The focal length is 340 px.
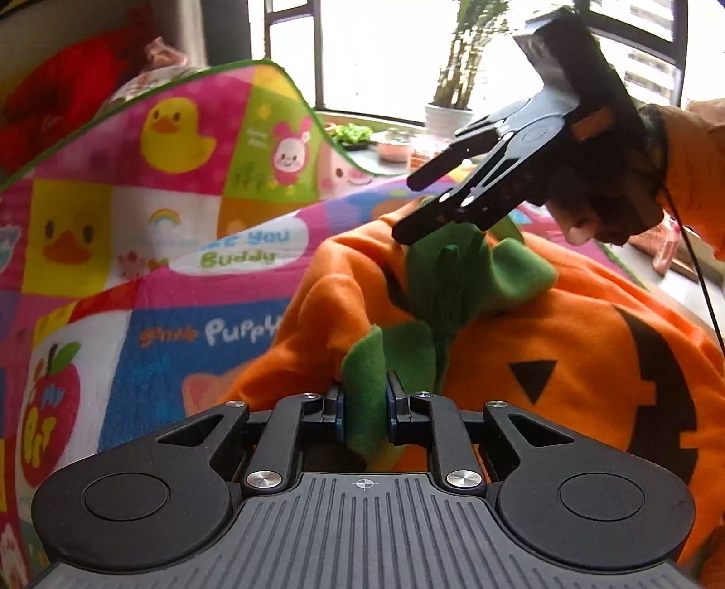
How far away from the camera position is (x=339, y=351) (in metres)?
0.12

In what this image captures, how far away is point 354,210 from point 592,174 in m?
0.26

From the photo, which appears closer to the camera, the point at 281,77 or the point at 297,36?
the point at 281,77

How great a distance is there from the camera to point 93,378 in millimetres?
196

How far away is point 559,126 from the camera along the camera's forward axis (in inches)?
5.78

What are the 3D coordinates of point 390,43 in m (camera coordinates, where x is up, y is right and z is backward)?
(1.868, 0.205, -1.951)

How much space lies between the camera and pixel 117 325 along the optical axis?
0.24 metres

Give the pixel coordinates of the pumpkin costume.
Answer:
(566, 353)

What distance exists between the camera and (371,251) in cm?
19.8

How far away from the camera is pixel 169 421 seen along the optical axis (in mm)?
185

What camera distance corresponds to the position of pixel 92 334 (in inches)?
8.96

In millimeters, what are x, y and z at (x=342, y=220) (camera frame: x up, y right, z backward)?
(85, -22, -359)

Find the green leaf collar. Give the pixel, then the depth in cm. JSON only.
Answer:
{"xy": [456, 281], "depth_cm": 19.1}

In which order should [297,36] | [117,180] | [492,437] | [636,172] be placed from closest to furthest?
[492,437] < [636,172] < [117,180] < [297,36]

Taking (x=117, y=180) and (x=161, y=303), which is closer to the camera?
(x=161, y=303)

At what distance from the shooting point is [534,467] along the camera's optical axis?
5.9 centimetres

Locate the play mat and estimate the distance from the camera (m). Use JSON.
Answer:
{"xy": [158, 235], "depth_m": 0.448}

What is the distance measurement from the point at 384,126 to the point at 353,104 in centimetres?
46.1

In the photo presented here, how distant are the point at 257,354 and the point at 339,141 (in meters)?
2.35

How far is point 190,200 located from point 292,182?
198mm
